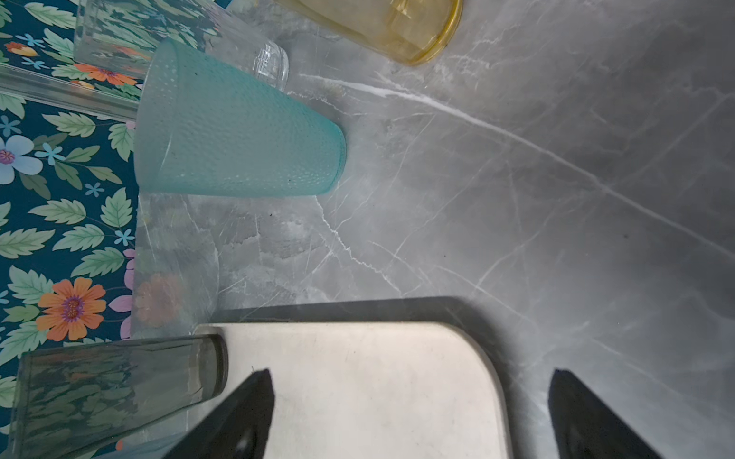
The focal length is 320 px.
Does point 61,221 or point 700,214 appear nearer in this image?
point 700,214

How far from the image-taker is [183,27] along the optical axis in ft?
0.874

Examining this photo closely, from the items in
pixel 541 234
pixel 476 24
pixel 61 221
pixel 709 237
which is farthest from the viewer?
pixel 61 221

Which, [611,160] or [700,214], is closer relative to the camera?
[700,214]

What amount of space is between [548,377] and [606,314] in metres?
0.038

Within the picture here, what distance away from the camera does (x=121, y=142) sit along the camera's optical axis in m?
0.758

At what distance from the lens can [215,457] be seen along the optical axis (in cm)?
7.7

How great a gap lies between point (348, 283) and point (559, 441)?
0.551 ft

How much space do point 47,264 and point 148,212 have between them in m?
0.201

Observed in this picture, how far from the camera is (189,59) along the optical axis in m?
0.168

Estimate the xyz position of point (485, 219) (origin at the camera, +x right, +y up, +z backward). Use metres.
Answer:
(0.064, 0.005, -0.164)

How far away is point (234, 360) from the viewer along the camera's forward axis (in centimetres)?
35.3

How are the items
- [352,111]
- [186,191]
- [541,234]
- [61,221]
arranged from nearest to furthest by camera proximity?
[541,234] < [186,191] < [352,111] < [61,221]

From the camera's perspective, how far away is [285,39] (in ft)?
1.072

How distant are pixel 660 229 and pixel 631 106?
4.9cm

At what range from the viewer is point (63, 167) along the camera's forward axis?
27.35 inches

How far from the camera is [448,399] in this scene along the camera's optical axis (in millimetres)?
173

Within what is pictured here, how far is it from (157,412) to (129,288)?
521mm

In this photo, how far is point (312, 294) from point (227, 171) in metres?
0.118

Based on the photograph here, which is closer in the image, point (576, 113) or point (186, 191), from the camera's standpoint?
point (576, 113)

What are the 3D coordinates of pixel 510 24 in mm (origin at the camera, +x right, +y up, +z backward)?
(77, 103, -157)

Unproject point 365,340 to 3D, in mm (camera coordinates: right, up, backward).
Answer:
(1, -68, -219)

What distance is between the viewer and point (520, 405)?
0.149 m
